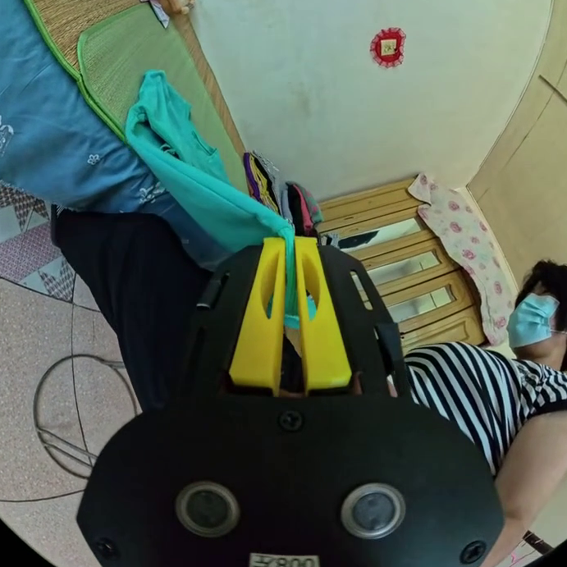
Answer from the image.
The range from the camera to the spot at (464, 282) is 9.0 feet.
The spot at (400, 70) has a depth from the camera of 4.9 feet.
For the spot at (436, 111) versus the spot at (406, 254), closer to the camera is the spot at (436, 111).
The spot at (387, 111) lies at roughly 6.6 feet from the camera.
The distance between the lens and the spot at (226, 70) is 4.5 feet.
